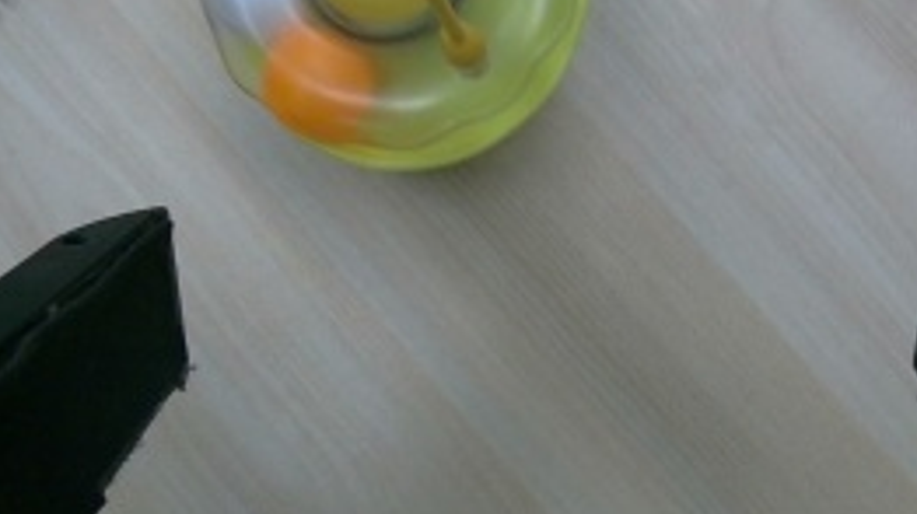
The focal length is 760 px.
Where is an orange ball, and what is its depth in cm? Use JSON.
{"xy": [320, 82], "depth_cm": 16.3}
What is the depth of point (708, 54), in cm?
21.5
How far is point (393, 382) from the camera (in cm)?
20.7
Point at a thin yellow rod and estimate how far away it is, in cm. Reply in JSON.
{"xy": [463, 43], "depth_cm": 16.0}
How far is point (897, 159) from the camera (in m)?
0.21
